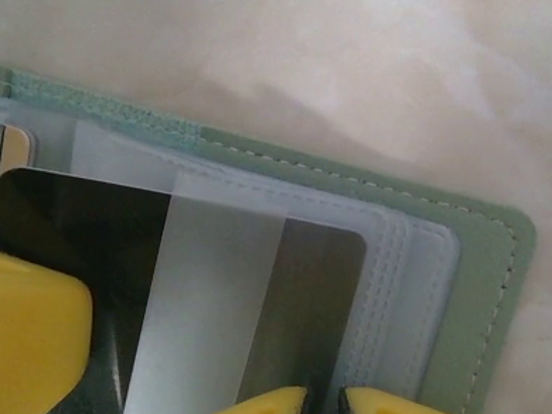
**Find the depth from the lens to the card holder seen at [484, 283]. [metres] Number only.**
0.086

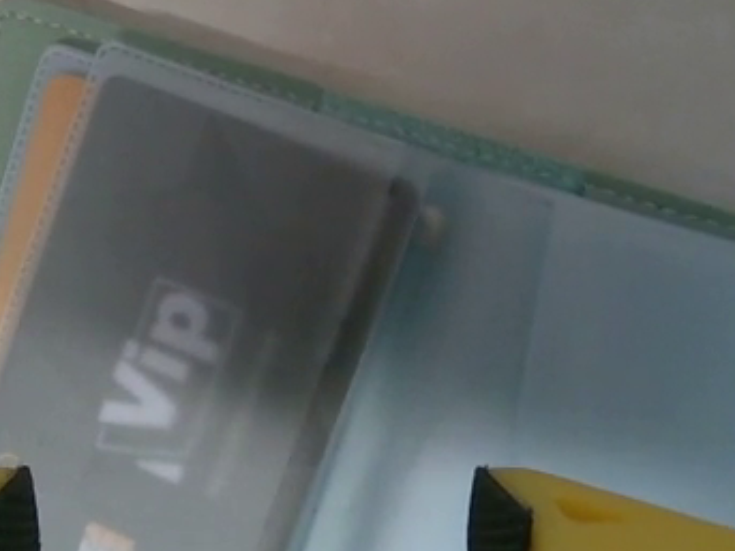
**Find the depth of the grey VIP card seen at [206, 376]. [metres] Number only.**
0.135

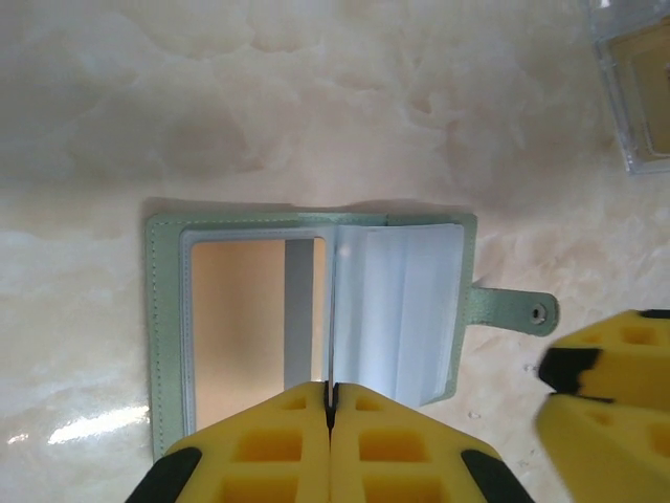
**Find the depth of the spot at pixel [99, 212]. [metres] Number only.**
0.138

